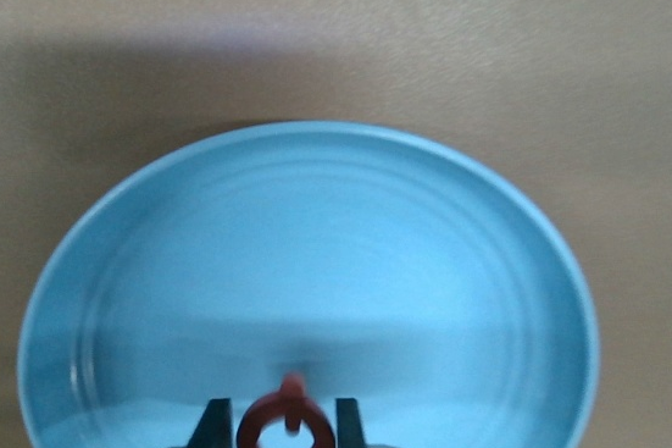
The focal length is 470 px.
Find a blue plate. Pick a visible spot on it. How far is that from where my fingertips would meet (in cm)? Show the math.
Where the fingertips would meet: at (282, 421), depth ~ 16.4 cm
Blue plate: at (357, 256), depth ~ 16.4 cm
Ahead = object depth - fingertip depth = 16.4 - 16.4 = 0.0 cm
Right of the fingertips ~ 2.6 cm
Down from the fingertips ~ -5.7 cm
Straight-line distance = sqrt(ahead**2 + right**2 + down**2) = sqrt(0.0**2 + 2.6**2 + (-5.7)**2) = 6.3 cm
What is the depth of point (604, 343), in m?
0.189
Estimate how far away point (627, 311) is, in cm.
18.4
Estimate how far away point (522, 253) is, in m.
0.157
